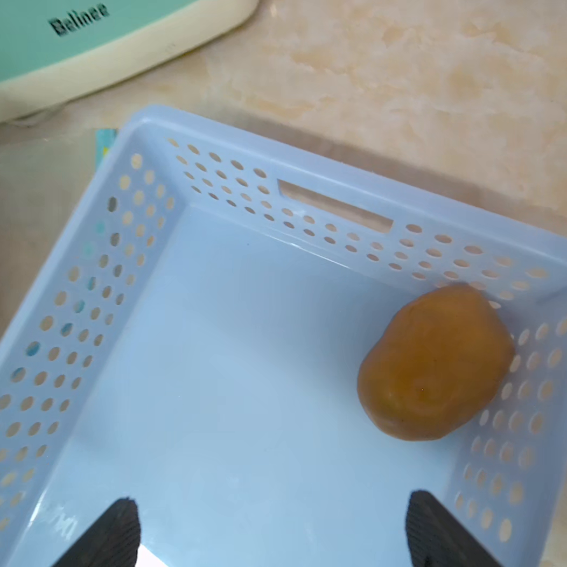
Given that the tan potato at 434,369 won't move, must the basket at 233,267 go left or right to reach it?
Answer:
right
Looking at the tan potato, would the basket at 233,267 have to come closer to the camera or go farther from it to end up there?
Answer:
closer
Which way, up or down in the image, would the basket at 233,267 have to slide to end up at the tan potato?
Answer:
down
